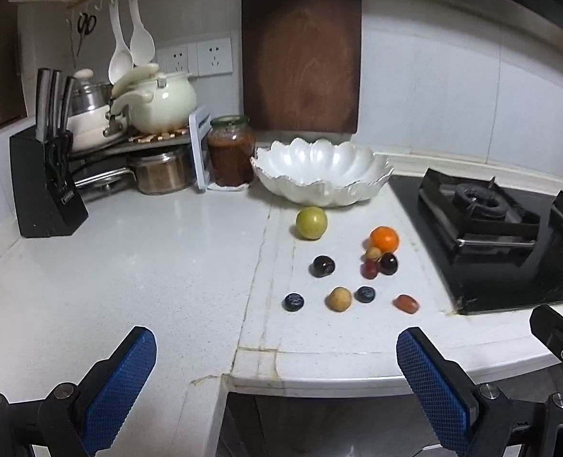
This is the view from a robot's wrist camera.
[INFO] pixel [242, 370] camera range: 26 cm
[INFO] pixel [142, 420] camera range: 20 cm
[INFO] pixel [489, 164] camera range: 68 cm
[INFO] pixel [166, 266] camera range: 40 cm
[INFO] pixel [102, 56] camera range: 53 cm
[INFO] pixel [477, 293] camera range: 32 cm
